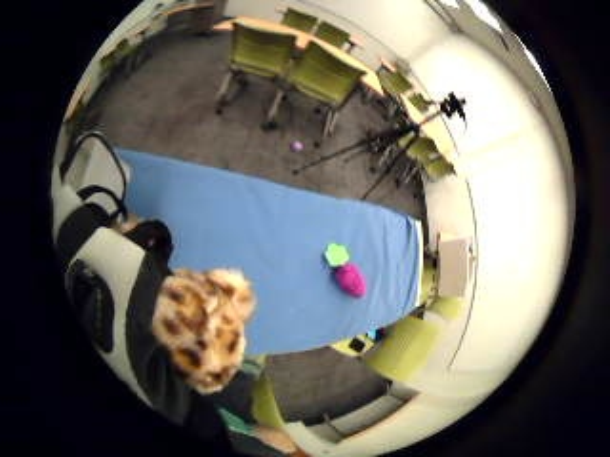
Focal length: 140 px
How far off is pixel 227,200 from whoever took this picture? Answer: From the viewpoint of this photo, pixel 227,200 is 29.6 centimeters away.
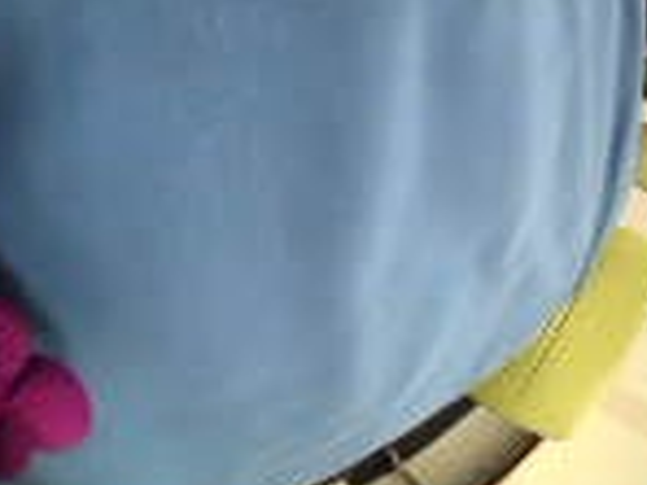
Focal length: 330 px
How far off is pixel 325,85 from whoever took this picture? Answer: From the viewpoint of this photo, pixel 325,85 is 7.2 centimeters away.
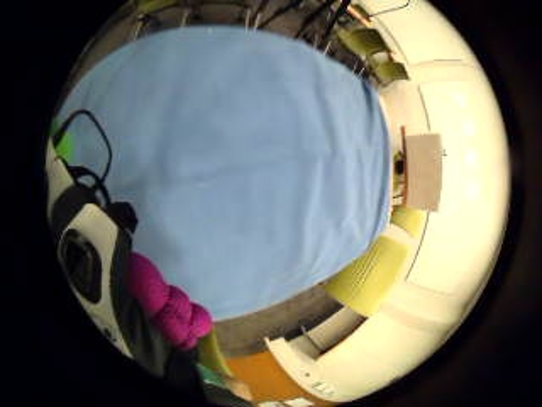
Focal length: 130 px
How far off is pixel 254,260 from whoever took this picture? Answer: From the viewpoint of this photo, pixel 254,260 is 14.2 centimeters away.
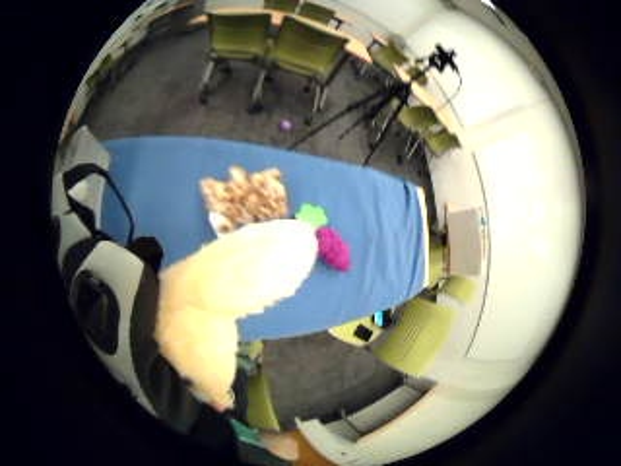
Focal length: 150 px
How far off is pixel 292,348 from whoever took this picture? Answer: From the viewpoint of this photo, pixel 292,348 is 101.8 centimeters away.
